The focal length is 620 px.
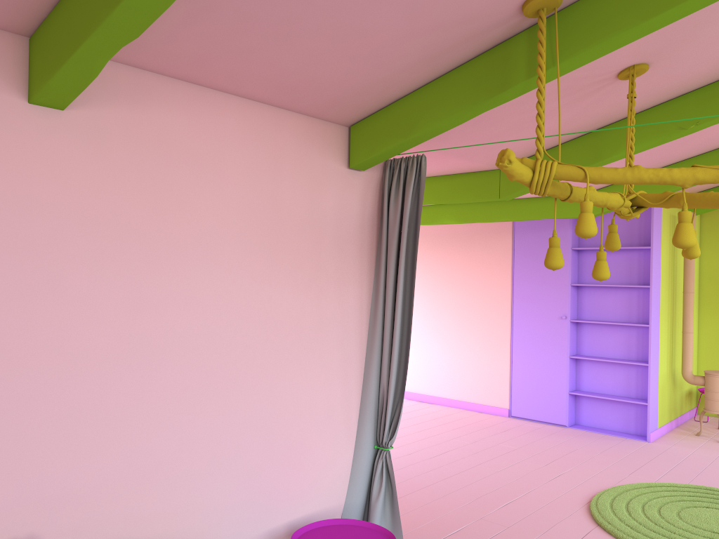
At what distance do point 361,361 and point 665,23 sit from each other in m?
2.65

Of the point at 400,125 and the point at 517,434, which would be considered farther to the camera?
the point at 517,434

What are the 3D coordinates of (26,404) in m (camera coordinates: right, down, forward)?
(-1.42, 0.55, 2.66)

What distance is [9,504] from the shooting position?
2619mm

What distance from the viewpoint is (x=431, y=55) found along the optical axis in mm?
3402

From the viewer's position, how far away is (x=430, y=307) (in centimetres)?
957

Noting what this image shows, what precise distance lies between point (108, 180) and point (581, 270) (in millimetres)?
6746

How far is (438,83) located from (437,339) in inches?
245

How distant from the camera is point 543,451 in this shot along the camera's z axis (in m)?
6.99

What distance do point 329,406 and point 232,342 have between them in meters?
0.92

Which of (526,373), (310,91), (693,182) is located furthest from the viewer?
(526,373)

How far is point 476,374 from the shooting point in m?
9.02

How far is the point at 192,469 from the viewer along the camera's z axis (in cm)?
329

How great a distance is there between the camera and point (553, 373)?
27.0 ft

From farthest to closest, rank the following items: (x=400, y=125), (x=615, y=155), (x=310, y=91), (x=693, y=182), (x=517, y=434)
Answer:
(x=517, y=434)
(x=615, y=155)
(x=400, y=125)
(x=310, y=91)
(x=693, y=182)

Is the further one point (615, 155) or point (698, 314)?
point (698, 314)

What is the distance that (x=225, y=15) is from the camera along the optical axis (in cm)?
274

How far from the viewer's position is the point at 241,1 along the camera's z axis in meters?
2.66

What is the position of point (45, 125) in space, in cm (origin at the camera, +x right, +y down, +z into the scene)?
(-136, -65, 270)

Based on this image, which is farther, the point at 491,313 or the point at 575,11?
the point at 491,313

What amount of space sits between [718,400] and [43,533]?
24.6ft

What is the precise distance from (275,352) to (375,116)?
162 cm

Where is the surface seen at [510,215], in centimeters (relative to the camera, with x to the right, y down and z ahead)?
(189, -77, 781)
